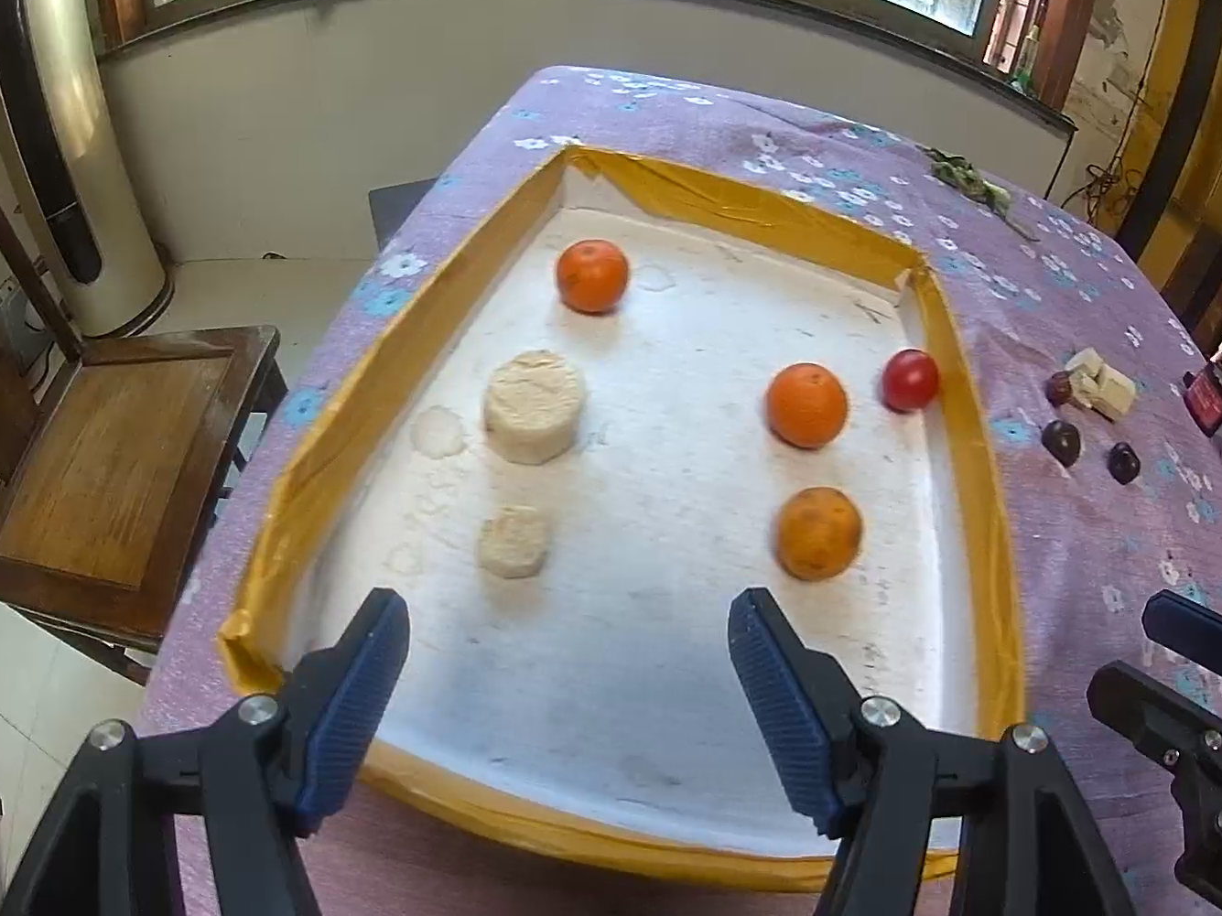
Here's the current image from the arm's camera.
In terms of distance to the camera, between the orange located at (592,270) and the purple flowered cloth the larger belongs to the purple flowered cloth.
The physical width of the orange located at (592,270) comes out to 3.3 cm.
